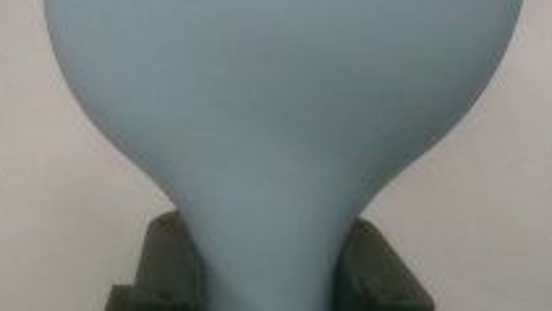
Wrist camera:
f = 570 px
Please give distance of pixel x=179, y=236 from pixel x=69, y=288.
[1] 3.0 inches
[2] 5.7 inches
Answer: [2]
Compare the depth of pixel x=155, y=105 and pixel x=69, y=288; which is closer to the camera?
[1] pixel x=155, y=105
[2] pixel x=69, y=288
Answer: [1]
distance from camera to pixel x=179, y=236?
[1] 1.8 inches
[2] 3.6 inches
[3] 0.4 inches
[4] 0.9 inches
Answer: [2]
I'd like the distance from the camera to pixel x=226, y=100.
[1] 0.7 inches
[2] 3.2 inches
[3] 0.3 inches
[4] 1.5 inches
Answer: [2]
